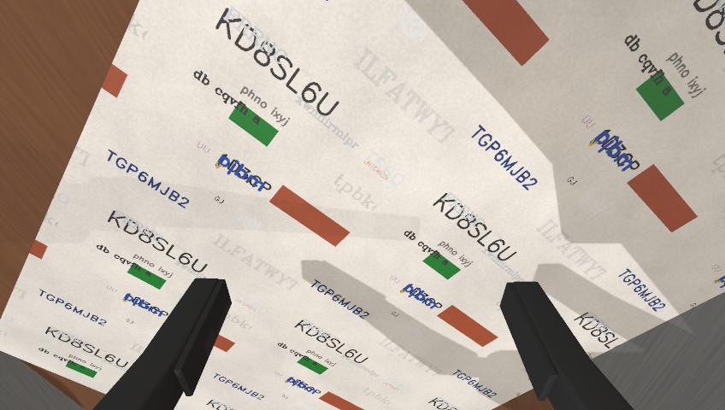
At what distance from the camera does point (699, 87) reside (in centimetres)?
9.6

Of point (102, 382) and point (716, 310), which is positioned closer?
point (716, 310)

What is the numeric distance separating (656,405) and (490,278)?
12.4 centimetres

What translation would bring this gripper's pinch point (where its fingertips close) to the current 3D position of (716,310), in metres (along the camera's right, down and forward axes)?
(0.139, 0.017, 0.037)

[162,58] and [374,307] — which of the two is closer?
[162,58]

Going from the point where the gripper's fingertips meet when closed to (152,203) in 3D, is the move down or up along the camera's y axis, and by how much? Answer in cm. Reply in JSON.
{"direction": "up", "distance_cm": 2.6}

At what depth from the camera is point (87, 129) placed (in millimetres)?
109

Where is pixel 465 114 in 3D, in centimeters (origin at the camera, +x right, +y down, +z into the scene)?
(3.0, -2.7, 10.2)

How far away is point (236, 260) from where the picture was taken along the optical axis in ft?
0.438

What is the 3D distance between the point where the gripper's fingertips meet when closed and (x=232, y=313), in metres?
0.077

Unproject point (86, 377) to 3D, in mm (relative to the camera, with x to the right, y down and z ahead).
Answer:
(-139, 87, 177)

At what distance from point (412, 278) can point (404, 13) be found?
9.0cm

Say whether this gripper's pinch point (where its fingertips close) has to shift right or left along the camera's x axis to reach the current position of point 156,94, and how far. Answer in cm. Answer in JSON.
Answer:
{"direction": "left", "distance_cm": 6.1}

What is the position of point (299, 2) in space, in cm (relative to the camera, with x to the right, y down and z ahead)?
(-1.6, -5.2, 8.9)

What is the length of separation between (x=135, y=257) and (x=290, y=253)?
0.061 metres

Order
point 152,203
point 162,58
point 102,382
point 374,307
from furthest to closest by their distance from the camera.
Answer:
point 102,382
point 374,307
point 152,203
point 162,58

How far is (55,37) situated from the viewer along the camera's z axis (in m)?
0.096

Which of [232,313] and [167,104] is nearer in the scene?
[167,104]

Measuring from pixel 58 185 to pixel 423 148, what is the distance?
0.408ft

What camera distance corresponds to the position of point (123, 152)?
0.112 m

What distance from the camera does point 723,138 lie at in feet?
0.337

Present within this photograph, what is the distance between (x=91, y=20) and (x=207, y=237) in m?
0.073

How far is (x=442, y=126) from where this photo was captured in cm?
10.4

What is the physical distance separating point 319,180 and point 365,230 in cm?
2.5

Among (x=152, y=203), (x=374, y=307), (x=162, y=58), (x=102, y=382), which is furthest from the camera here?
(x=102, y=382)

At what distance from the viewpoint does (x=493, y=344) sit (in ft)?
0.500

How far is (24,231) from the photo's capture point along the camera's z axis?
0.429 feet
